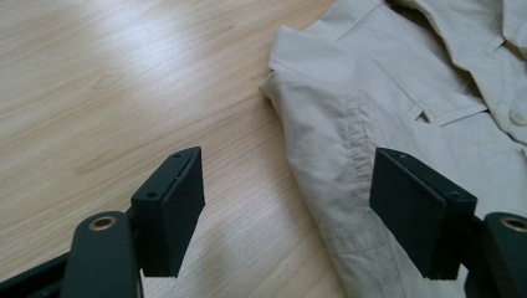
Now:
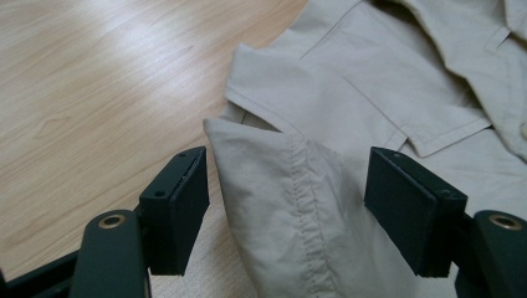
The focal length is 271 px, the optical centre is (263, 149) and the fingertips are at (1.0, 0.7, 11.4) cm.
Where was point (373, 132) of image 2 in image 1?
[396, 103]
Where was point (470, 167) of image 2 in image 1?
[470, 137]
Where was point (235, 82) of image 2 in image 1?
[279, 56]
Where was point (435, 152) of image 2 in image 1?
[444, 124]
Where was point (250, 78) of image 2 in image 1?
[293, 53]
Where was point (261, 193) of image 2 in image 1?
[320, 129]
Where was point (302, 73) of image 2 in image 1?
[340, 52]
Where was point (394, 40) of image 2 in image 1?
[410, 38]
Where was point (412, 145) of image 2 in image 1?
[425, 118]
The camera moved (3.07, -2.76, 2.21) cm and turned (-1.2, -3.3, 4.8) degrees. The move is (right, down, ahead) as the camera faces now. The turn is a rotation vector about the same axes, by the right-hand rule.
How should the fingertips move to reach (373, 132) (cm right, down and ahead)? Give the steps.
Same point in image 1: (396, 103)
Lens distortion: small
With the camera's turn undone = (396, 103) rotated by (1.2, 3.3, -4.8) degrees = (412, 84)
Shift in y = 84 - 132 = -48 px
Pixels from centre = 84 - 149 = -65 px
Depth = (focal length · move down - pixels from centre · move ahead) / shift = (271 · (-2.76) - (-65) · 2.21) / (-48) = (-747.96 - (-143.65)) / (-48) = -604.31 / (-48) = 12.6 cm
Right of the camera = (x - centre x) · depth / focal length = (373 - 263) · 12.6 / 271 = 5.1 cm
Down from the camera = (y - centre y) · depth / focal length = (132 - 149) · 12.6 / 271 = -0.8 cm
From the fingertips = (right, down, depth) - fingertips = (5.1, -0.8, 12.6) - (1.0, 0.7, 11.4) = (4.1, -1.5, 1.2) cm
Between the fingers? no
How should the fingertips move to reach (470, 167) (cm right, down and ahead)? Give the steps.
Same point in image 1: (470, 137)
Lens distortion: small
With the camera's turn undone = (470, 137) rotated by (1.2, 3.3, -4.8) degrees = (494, 112)
Shift in y = 112 - 167 = -55 px
Pixels from centre = 112 - 149 = -37 px
Depth = (focal length · move down - pixels from centre · move ahead) / shift = (271 · (-2.76) - (-37) · 2.21) / (-55) = (-747.96 - (-81.77)) / (-55) = -666.19 / (-55) = 12.1 cm
Right of the camera ≈ 9.4 cm
Down from the camera ≈ 0.8 cm
From the fingertips = (right, down, depth) - fingertips = (9.4, 0.8, 12.1) - (1.0, 0.7, 11.4) = (8.4, 0.1, 0.7) cm
Between the fingers? no
